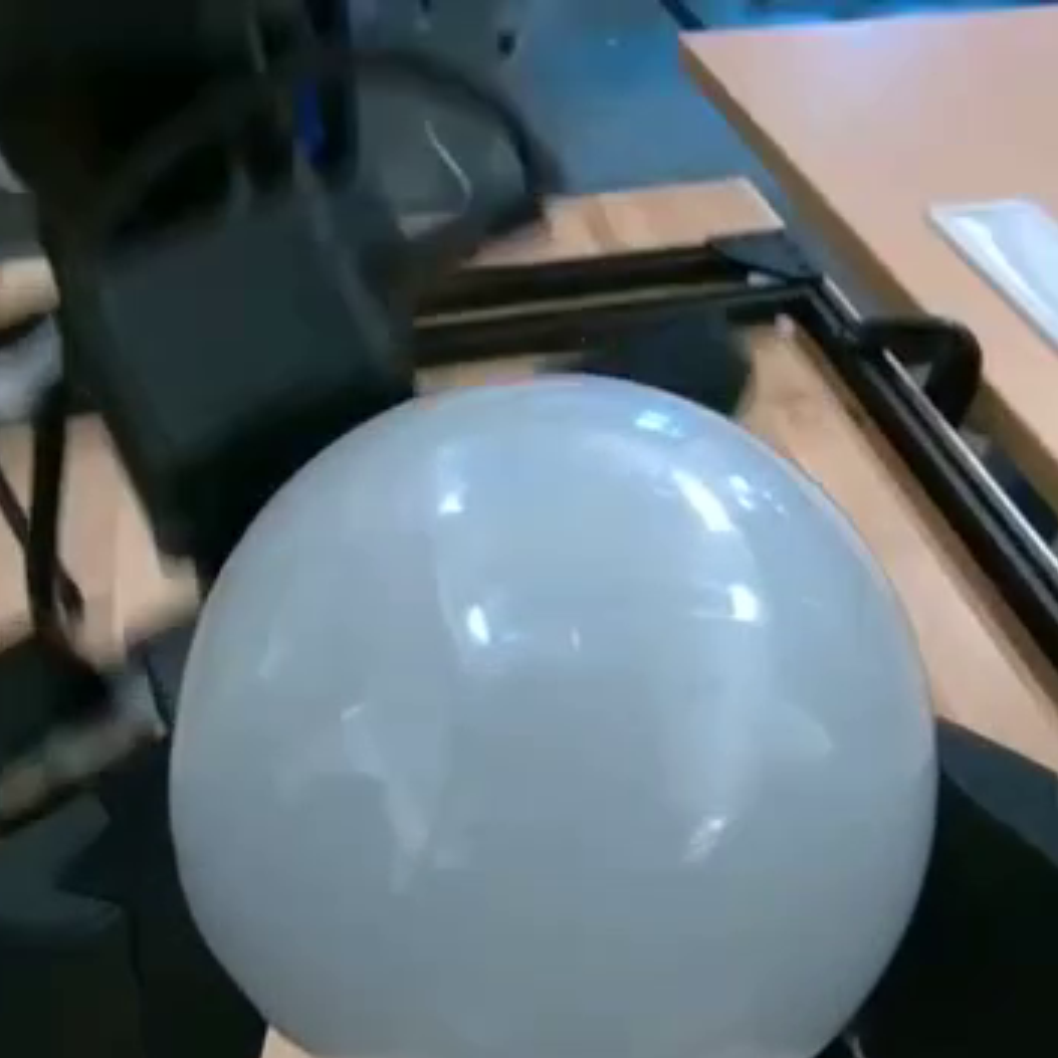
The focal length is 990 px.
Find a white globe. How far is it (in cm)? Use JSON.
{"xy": [553, 739], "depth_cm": 6.7}
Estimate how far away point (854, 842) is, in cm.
6.8
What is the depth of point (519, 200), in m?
0.185
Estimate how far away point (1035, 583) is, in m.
0.482
